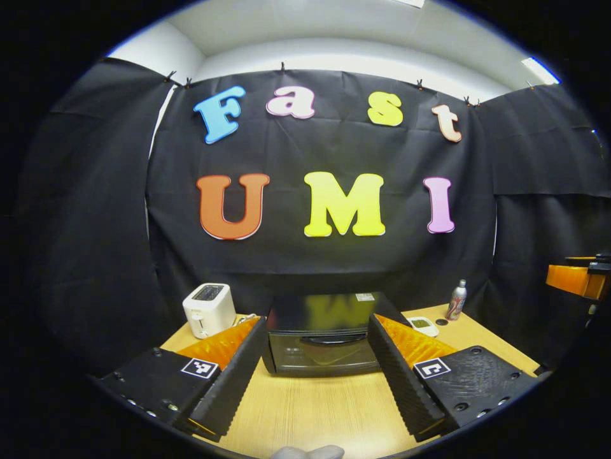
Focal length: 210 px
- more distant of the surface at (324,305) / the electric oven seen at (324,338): The surface at (324,305)
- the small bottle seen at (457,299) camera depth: 507 mm
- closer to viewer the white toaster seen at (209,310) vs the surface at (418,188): The white toaster seen at (209,310)
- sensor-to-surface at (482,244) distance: 720 mm
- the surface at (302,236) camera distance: 771 mm
